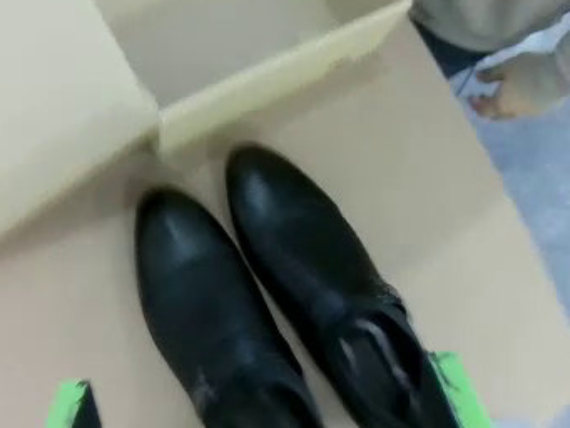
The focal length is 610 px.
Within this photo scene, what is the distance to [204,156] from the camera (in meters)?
0.507

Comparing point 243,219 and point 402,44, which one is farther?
point 402,44

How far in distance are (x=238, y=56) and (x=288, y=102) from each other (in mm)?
61

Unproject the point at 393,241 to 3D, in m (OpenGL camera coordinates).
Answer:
(0.095, -0.025, -0.532)

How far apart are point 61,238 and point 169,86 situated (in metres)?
0.158

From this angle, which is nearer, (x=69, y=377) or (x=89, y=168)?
(x=89, y=168)

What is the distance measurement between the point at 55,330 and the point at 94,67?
21.5cm

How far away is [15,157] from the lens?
1.398ft

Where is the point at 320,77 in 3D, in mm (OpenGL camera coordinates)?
(32, 121, -537)

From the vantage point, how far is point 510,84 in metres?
0.686

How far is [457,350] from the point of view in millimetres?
533

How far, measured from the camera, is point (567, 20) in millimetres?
1628

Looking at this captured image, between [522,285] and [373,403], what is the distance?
0.218 m

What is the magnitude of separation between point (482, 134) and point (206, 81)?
1196 millimetres

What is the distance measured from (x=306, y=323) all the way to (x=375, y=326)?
4.9 cm

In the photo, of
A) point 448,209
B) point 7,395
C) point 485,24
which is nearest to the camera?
point 7,395

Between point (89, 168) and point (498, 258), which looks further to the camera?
point (498, 258)

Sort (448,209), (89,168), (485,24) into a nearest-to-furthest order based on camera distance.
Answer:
(89,168) < (448,209) < (485,24)

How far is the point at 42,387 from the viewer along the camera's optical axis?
45.8 cm

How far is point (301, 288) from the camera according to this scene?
0.437 meters

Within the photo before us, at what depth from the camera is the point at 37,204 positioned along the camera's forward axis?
40.3cm

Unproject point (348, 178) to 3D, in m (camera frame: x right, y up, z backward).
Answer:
(0.055, 0.031, -0.531)

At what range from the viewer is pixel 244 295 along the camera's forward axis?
44.2 centimetres
